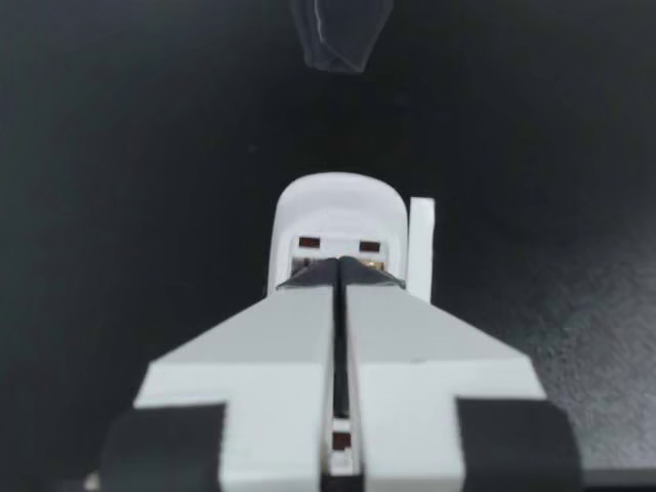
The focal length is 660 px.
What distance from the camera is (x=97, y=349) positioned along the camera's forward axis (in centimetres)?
23.2

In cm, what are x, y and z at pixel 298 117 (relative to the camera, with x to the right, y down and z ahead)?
(-2.0, -5.0, 26.2)

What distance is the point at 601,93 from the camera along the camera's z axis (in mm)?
268

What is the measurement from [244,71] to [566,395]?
17.7 cm

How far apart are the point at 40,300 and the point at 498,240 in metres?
0.17

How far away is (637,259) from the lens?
9.75 inches

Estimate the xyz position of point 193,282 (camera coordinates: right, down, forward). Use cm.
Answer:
(-5.7, 1.5, 24.0)

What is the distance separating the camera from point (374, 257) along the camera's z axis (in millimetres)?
223

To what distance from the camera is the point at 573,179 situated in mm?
257

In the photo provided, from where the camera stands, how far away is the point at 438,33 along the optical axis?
275mm

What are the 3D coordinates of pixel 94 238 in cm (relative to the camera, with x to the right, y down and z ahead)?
(-9.5, -0.2, 24.5)

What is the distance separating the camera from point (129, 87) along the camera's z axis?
0.868ft

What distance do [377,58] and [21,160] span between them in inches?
5.80

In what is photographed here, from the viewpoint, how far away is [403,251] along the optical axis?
22.9 centimetres

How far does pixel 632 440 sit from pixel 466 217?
0.322 ft

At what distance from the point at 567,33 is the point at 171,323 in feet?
0.66

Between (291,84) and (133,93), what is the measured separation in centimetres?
6.4

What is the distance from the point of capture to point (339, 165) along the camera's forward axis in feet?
0.84
